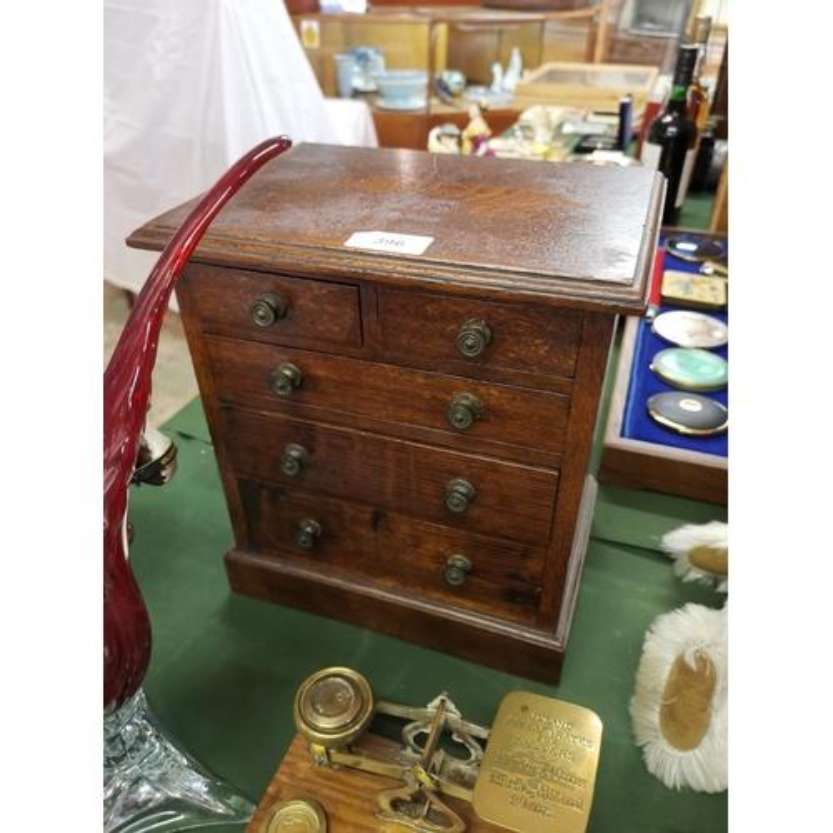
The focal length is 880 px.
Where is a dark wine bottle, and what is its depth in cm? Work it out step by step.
Location: (673, 137)
Edge pixels: (665, 224), (685, 44)
Size in pixels = sqrt((685 - 665)**2 + (224 - 44)**2) = 181 px
True size ~ 25.5 cm
Distance = focal length * true size / size in pixels = 880 * 25.5 / 181 = 124.0 cm
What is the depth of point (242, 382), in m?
0.81
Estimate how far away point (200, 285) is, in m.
0.77
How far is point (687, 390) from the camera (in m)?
1.07
